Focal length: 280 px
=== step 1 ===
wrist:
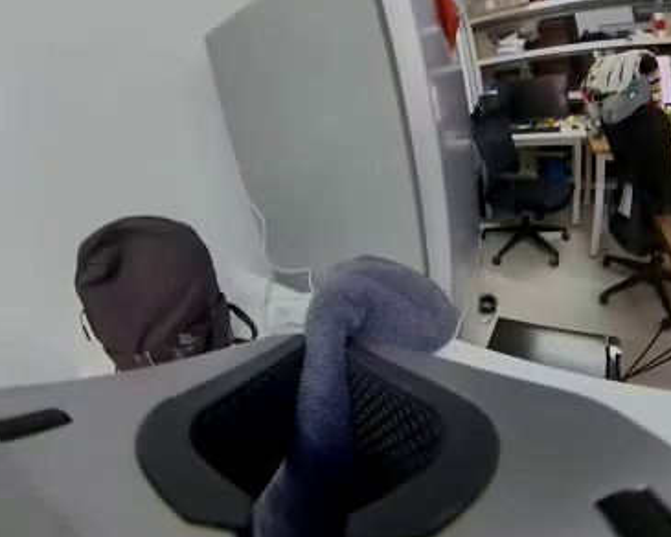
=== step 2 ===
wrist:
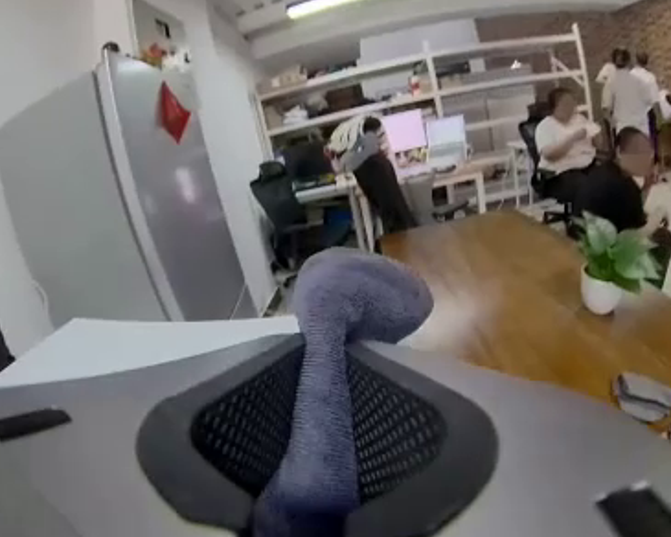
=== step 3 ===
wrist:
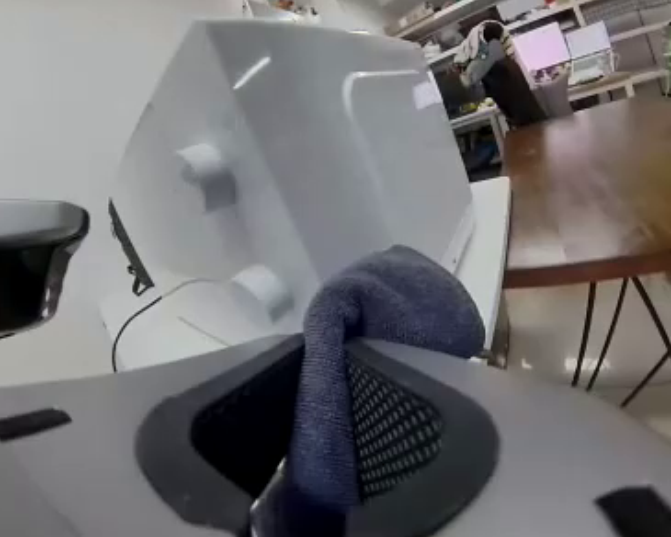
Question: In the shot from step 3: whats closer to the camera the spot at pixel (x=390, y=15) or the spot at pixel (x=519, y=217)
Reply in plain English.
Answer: The spot at pixel (x=519, y=217) is the nearer one.

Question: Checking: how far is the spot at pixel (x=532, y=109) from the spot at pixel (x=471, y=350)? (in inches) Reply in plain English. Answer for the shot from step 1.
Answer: My estimate is 108.7 inches.

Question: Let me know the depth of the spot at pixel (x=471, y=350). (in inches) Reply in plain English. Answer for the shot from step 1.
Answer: Around 8.0 inches.

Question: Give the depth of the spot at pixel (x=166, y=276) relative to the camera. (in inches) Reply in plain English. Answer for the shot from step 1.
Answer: The depth is 17.9 inches.

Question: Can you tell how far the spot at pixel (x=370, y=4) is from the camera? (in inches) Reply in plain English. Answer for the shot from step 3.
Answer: Approximately 95.2 inches.

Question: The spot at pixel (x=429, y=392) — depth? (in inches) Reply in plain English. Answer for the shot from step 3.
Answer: Around 3.3 inches.

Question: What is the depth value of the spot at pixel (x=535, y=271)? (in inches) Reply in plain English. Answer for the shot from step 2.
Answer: Its depth is about 27.2 inches.

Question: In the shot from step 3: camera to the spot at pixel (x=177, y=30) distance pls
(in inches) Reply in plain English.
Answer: Depth: 38.3 inches.

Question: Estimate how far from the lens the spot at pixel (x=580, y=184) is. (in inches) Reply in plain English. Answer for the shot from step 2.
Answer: Approximately 65.3 inches.

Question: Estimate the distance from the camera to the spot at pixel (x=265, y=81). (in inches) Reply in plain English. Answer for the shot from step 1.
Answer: 20.5 inches.

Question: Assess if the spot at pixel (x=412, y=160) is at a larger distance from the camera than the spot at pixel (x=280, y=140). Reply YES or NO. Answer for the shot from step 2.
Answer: NO

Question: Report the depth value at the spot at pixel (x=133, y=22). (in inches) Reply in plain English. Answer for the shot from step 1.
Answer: About 17.9 inches from the camera.

